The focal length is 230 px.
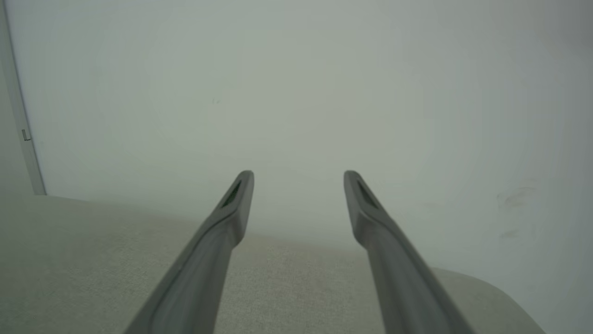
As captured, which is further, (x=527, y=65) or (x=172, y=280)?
(x=527, y=65)

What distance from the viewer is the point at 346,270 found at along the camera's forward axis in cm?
39.0

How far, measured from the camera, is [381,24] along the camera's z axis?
47.0 centimetres

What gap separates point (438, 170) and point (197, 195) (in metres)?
0.632

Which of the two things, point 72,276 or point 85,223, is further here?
point 85,223

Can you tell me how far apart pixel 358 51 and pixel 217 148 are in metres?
0.414

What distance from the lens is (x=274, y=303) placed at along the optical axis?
304mm

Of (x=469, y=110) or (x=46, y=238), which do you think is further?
(x=469, y=110)

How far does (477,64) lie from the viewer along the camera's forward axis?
17.98 inches

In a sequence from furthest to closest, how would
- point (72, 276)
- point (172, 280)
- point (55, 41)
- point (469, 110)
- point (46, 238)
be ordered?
point (55, 41) > point (469, 110) > point (46, 238) > point (72, 276) > point (172, 280)

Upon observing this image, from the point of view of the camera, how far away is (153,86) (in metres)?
0.593

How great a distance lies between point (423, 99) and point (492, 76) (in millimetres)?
141

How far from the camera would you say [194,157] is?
623mm

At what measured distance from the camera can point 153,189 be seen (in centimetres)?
67.7

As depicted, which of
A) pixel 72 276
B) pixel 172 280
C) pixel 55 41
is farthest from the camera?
pixel 55 41

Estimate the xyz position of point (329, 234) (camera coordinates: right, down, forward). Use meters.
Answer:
(0.092, 0.188, 0.609)

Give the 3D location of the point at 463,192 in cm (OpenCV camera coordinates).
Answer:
(39.5, 6.6, 52.5)

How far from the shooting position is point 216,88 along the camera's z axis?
0.565 meters

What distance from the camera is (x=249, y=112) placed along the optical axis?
1.852 ft

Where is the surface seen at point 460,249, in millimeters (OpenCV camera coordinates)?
(416, 215, 559)

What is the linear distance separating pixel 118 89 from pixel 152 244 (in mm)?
471

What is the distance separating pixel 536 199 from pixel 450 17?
0.454 metres

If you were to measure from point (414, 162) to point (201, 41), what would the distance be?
0.581 metres
